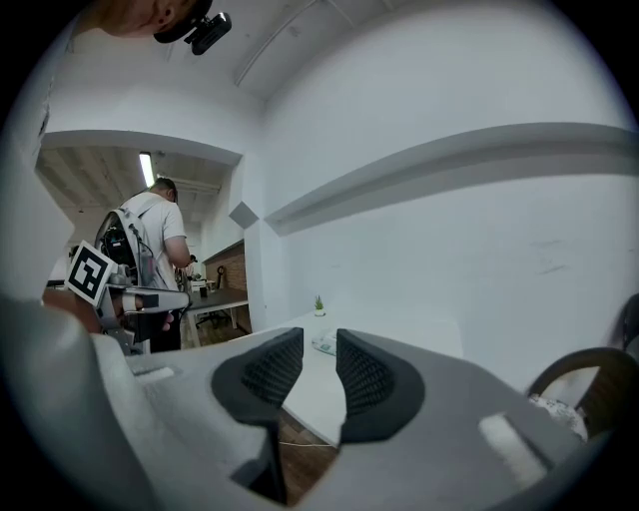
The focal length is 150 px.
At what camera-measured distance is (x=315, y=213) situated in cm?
104.2

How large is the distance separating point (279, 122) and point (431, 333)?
1899mm

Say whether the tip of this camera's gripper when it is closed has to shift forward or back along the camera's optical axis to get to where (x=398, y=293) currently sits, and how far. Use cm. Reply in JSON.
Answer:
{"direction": "forward", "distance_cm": 56.4}

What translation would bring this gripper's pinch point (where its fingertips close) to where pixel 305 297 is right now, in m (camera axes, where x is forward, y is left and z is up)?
(1.021, 0.115, -0.277)

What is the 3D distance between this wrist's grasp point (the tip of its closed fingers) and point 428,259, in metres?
0.676

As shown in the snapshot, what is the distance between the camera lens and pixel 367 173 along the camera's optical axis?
66.5cm

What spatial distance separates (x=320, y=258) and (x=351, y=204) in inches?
16.02

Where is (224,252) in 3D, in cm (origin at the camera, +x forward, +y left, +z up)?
(266.8, 190.6, 6.2)

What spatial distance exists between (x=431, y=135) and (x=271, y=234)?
1262 mm

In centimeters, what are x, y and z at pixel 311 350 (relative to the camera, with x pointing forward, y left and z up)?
(50.7, 3.7, -35.9)

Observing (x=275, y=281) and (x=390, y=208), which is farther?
(x=275, y=281)

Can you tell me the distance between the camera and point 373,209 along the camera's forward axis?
752 mm

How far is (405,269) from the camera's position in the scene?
2.129ft

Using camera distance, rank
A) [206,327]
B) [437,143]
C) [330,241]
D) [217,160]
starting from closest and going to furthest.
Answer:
1. [437,143]
2. [330,241]
3. [217,160]
4. [206,327]

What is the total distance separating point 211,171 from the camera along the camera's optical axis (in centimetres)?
274.7

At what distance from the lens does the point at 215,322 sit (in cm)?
257.4

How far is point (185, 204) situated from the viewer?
374.6cm

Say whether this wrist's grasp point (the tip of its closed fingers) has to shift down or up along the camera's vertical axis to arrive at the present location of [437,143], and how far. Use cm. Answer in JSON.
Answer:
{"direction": "up", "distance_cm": 48.7}

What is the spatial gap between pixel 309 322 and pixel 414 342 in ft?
1.730

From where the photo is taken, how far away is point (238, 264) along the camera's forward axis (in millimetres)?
2267

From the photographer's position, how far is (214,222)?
10.439 ft

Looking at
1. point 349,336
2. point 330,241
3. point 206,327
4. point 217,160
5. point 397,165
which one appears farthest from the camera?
point 206,327

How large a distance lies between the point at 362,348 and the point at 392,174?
0.831 meters

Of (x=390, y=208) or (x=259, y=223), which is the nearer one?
(x=390, y=208)

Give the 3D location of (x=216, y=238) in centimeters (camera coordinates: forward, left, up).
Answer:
(295.4, 233.7, 38.3)

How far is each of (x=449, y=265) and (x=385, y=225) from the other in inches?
13.82
